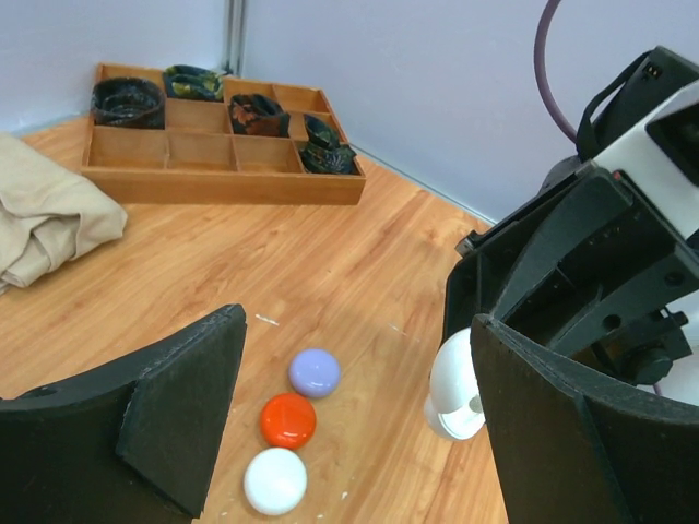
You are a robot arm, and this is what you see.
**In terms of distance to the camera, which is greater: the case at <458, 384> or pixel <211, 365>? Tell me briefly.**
The case at <458, 384>, it's more distant.

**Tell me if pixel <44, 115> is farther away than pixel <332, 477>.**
yes

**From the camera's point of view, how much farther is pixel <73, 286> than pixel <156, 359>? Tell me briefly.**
Around 12.7 inches, I think.

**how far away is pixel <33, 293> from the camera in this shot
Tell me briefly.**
Somewhere near 15.8 inches.

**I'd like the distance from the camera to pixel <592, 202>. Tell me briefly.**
Pixel <592, 202> sits about 7.5 inches away.

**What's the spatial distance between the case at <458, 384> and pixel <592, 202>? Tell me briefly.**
My estimate is 4.0 inches.

